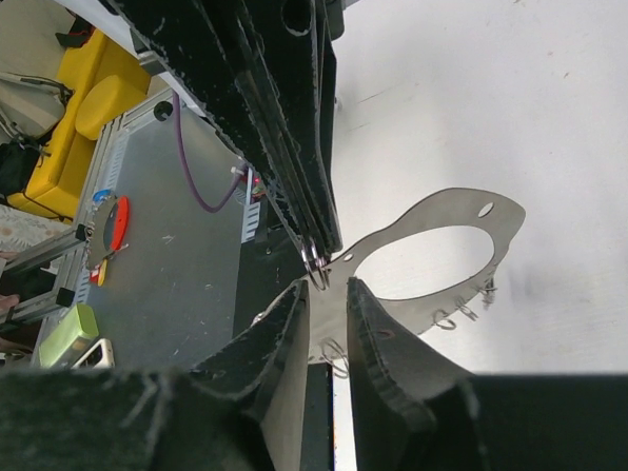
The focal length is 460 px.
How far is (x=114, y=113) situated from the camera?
2.179 m

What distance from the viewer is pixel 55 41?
2734 mm

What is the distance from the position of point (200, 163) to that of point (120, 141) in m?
0.304

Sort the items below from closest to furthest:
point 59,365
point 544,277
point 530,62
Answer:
point 544,277 → point 530,62 → point 59,365

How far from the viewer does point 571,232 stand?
1.205 feet

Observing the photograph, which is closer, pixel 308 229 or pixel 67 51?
pixel 308 229

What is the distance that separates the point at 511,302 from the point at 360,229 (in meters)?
0.178

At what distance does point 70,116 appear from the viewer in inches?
91.95

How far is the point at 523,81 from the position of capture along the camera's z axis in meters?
0.454

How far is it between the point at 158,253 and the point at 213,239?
0.115 m

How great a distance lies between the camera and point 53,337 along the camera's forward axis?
704mm

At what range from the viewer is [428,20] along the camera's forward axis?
572mm

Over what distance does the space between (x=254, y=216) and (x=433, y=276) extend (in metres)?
0.265

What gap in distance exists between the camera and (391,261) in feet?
1.489

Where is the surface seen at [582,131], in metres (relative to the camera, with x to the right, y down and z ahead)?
(0.241, -0.094, 0.397)

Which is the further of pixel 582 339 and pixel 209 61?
pixel 582 339

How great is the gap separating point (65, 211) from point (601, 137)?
7.926 feet

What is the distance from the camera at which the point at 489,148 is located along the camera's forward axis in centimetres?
44.4

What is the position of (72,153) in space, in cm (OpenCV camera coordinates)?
(-117.7, -40.1, 225.2)

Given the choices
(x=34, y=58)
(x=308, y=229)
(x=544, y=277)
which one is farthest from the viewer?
(x=34, y=58)

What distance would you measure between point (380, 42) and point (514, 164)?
286 mm

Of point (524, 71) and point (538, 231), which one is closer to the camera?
point (538, 231)

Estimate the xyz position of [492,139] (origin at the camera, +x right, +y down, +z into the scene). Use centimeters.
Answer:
(17.9, -9.6, 44.6)
